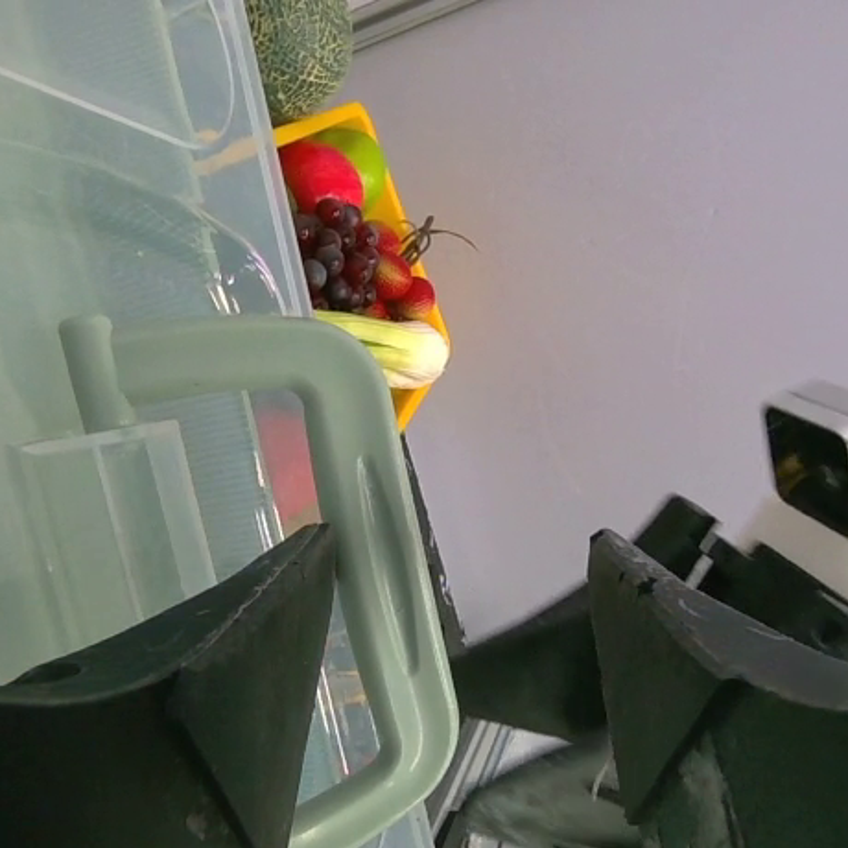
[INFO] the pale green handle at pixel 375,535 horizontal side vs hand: left
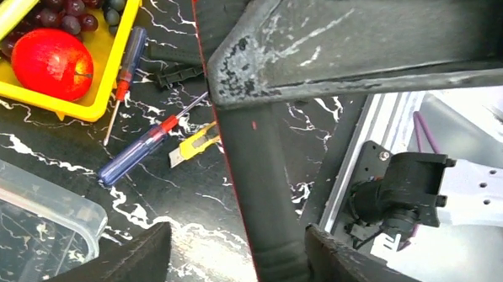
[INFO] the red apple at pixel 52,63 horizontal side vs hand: left
